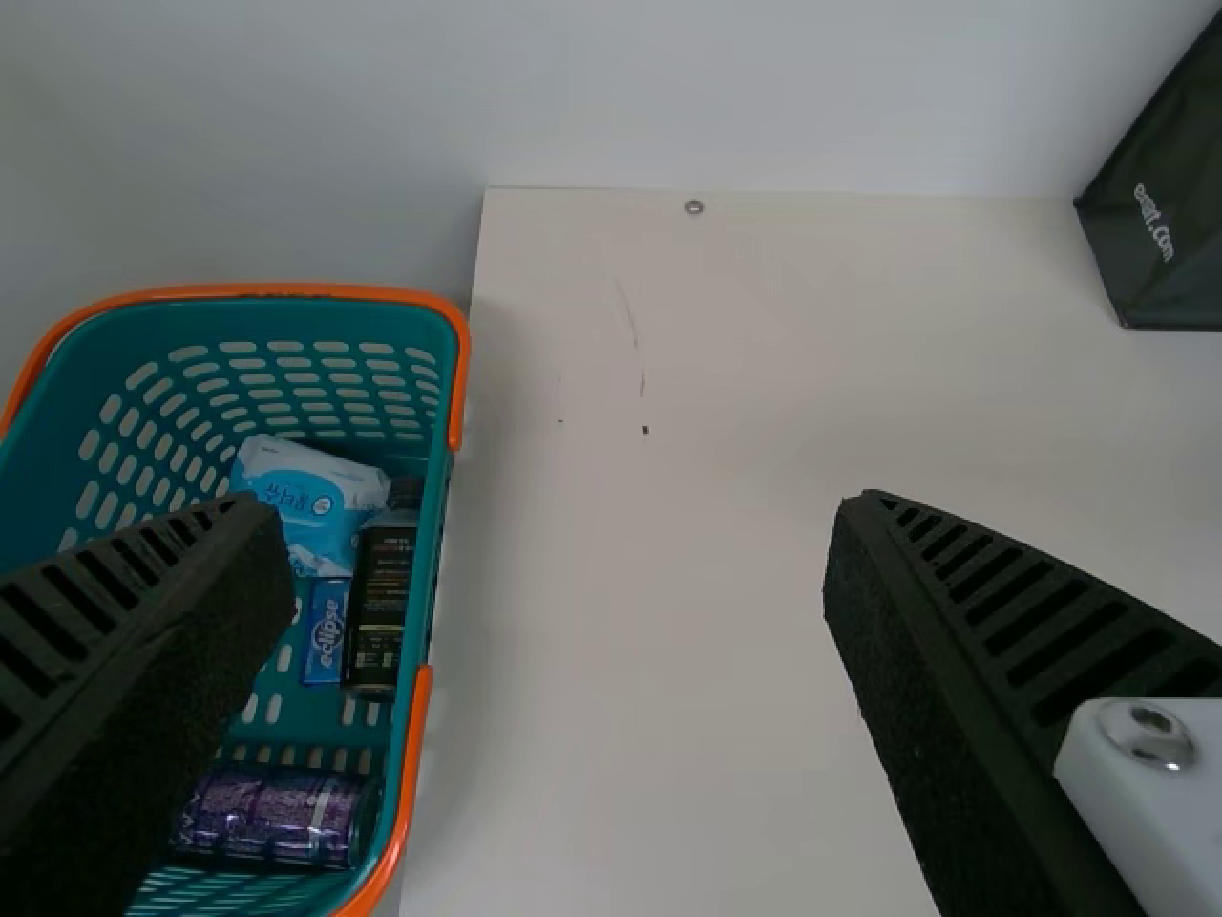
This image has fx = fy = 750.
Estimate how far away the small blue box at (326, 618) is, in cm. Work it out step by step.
Real span ~ 7.6 cm
Endpoints: (320, 682), (330, 579)
Apparent span = sqrt((330 - 320)**2 + (682 - 579)**2) = 103 px
Distance from the camera = focal length * real span / apparent span = 750 * 7.6 / 103 = 55.3 cm
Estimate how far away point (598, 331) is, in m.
0.536
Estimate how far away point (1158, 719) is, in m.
0.062
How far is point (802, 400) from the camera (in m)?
0.512
